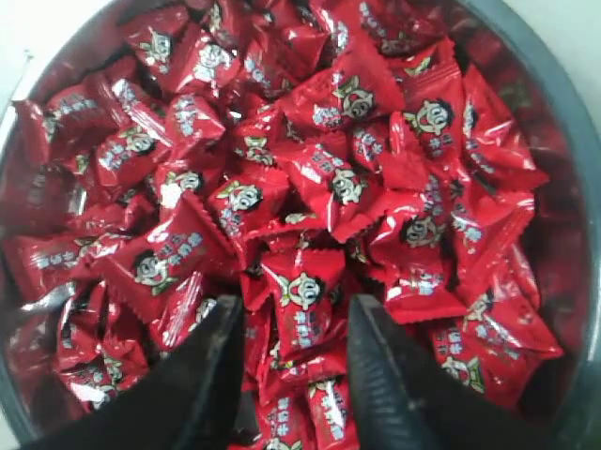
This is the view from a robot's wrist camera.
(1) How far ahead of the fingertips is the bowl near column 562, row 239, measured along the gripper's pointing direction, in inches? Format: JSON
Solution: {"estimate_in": 1.1}
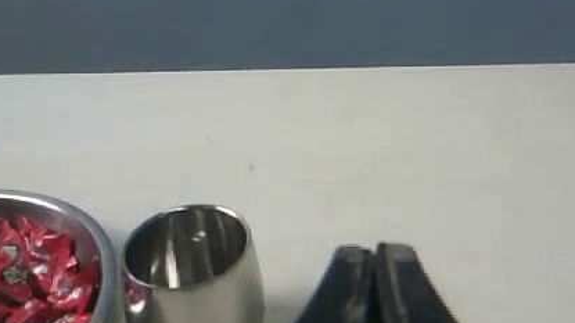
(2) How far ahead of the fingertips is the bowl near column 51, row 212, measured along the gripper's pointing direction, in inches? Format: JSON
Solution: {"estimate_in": 11.8}
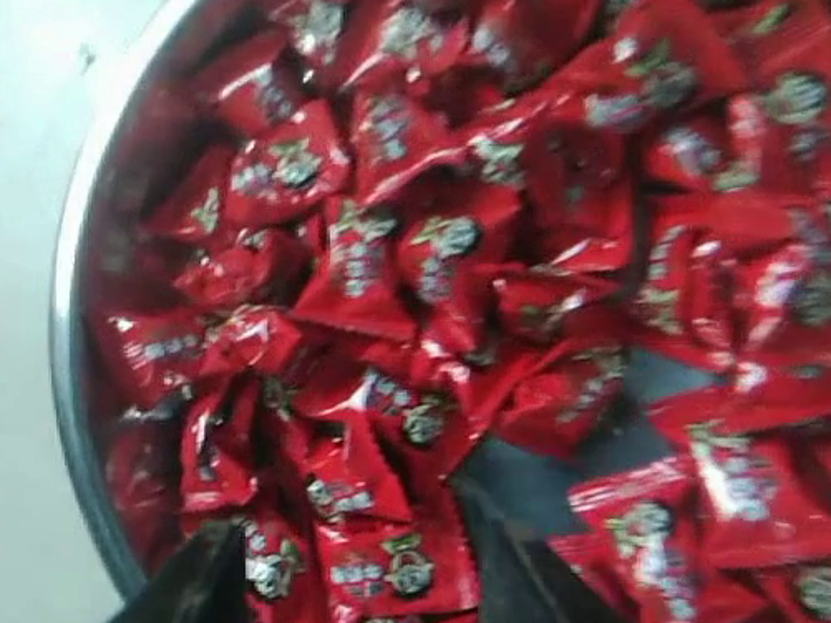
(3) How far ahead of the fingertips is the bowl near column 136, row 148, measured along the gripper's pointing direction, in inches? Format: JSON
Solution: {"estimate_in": 4.9}
